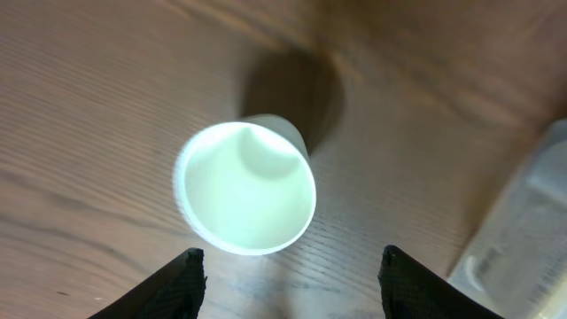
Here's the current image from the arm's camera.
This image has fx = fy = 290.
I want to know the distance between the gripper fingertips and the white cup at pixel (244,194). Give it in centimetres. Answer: 11.5
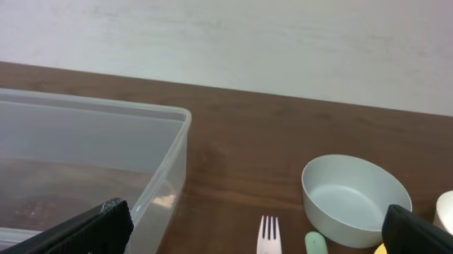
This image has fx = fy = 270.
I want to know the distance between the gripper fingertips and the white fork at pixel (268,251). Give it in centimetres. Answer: 19.9
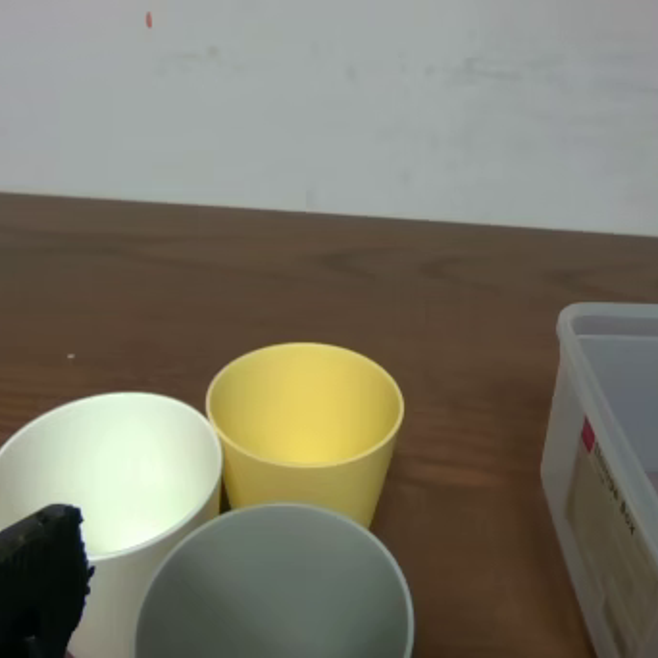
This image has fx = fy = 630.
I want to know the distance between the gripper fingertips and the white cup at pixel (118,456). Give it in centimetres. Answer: 18.4
